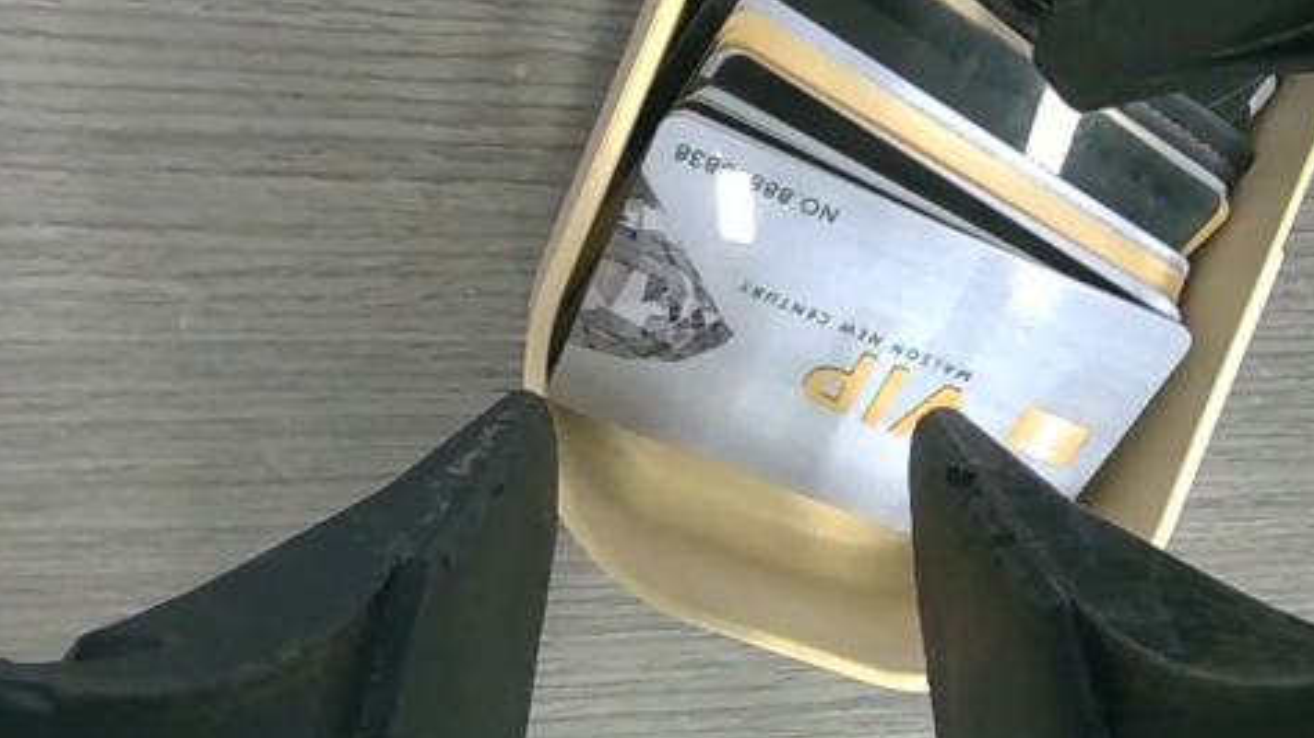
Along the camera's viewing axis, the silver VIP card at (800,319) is 18 centimetres out.
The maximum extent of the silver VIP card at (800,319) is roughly 8 centimetres.
